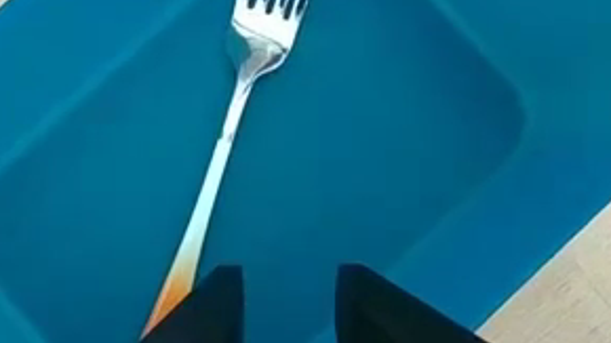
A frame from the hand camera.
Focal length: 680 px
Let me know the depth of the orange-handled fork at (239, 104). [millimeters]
Roughly 214 mm from the viewpoint.

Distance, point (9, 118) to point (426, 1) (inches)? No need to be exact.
Approximately 5 in.

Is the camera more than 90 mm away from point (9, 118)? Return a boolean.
True

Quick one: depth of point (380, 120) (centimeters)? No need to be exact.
It's roughly 22 cm from the lens.

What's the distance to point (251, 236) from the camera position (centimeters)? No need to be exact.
21 cm.

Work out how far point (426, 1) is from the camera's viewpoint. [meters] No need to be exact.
About 0.23 m from the camera.

